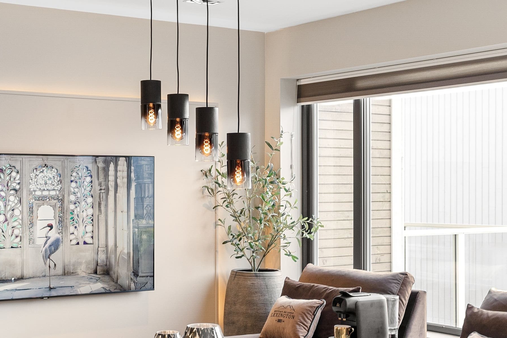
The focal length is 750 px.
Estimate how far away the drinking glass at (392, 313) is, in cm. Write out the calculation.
Edges: (391, 294), (391, 337)
Real size ≈ 17.0 cm
Size in the image = 337 - 294 = 43 px
Distance from the camera = focal length × real size / size in the image = 750 × 17.0 / 43 = 296.5 cm
